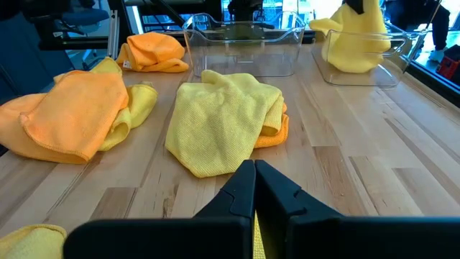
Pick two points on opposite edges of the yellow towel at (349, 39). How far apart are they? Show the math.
Real size ≈ 13.5 cm
Endpoints: (322, 51), (384, 26)
Size in pixels = √((384 - 322)² + (51 - 26)²) = 67 px
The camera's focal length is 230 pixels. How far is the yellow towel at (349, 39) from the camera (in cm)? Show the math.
Depth = focal length · real size / size in pixels = 230 · 13.5 / 67 = 46.3 cm
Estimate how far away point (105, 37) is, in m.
0.772
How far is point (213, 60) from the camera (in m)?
0.532
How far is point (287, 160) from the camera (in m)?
0.315
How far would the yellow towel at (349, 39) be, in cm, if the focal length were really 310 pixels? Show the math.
Depth = focal length · real size / size in pixels = 310 · 13.5 / 67 = 62.5 cm
